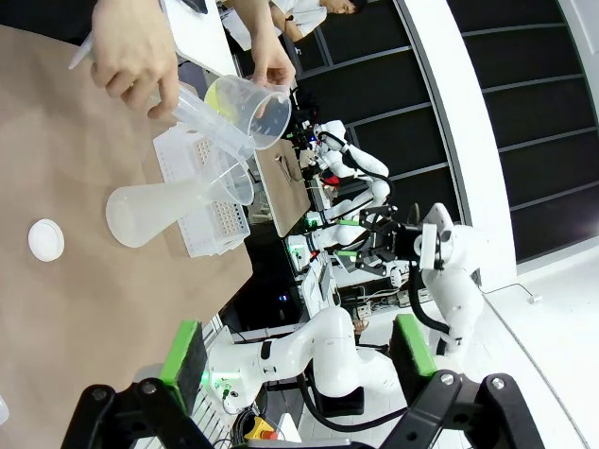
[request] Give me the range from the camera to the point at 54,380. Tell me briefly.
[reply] Relative to the camera, the point at 54,380 sits at a depth of 302 millimetres.
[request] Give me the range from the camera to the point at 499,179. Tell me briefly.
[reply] Relative to the camera, the point at 499,179 sits at a depth of 4004 millimetres.
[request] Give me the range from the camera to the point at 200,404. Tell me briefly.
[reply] Relative to the camera, the point at 200,404 sits at a depth of 764 millimetres.
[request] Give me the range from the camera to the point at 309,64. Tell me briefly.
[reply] Relative to the camera, the point at 309,64 sits at a depth of 4367 millimetres.
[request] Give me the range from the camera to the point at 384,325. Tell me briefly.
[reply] Relative to the camera, the point at 384,325 sits at a depth of 4011 millimetres.
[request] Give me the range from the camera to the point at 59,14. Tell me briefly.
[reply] Relative to the camera, the point at 59,14 sits at a depth of 364 millimetres.
